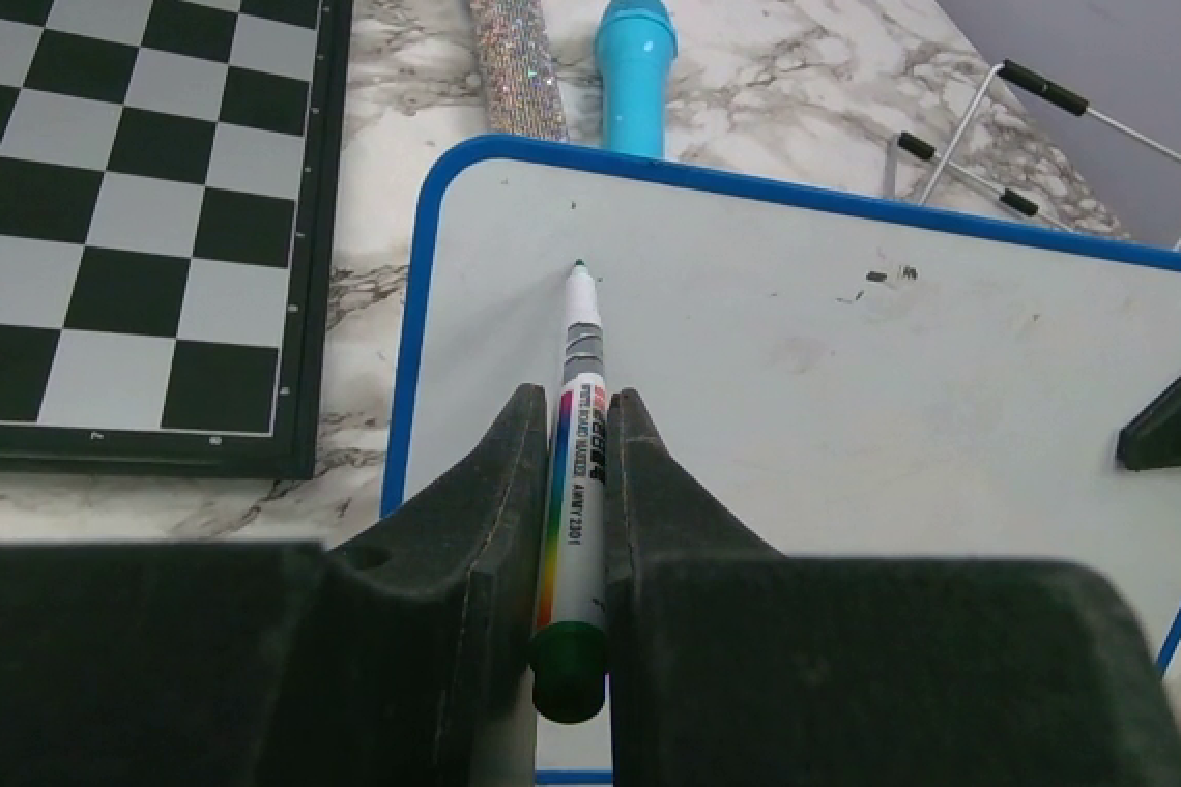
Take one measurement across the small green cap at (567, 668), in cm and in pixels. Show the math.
True size: about 1.0 cm
Endpoints: (567, 622), (567, 723)
Apparent size = 723 - 622 = 101 px
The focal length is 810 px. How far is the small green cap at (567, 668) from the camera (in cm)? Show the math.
Distance from the camera = focal length * true size / apparent size = 810 * 1.0 / 101 = 8.0 cm
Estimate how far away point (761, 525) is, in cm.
25.4
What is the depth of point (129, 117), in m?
0.331
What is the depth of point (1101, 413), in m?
0.267
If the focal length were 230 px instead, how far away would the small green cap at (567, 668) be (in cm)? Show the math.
Distance from the camera = focal length * true size / apparent size = 230 * 1.0 / 101 = 2.3 cm
